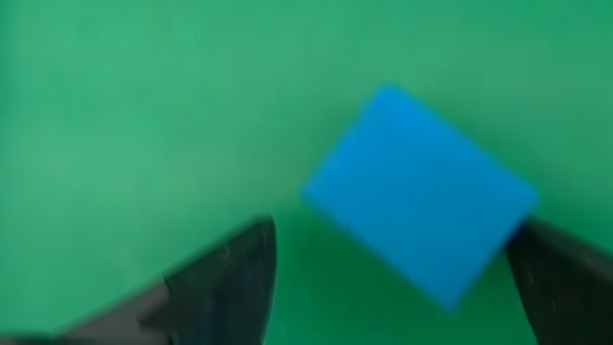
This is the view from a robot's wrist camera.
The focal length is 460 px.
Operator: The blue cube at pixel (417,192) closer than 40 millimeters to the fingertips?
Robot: Yes
